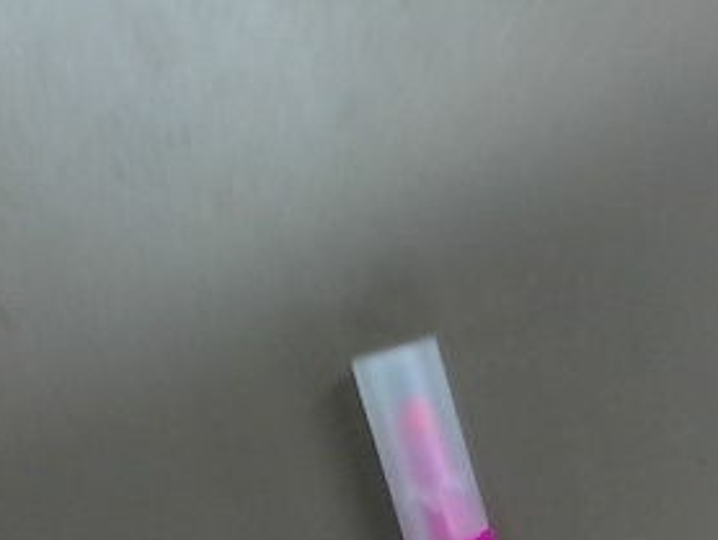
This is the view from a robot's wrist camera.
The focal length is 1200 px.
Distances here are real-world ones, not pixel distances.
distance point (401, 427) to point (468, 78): 0.06 meters
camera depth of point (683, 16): 0.20 meters
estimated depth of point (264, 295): 0.21 meters
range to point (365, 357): 0.20 meters
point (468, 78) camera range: 0.20 meters
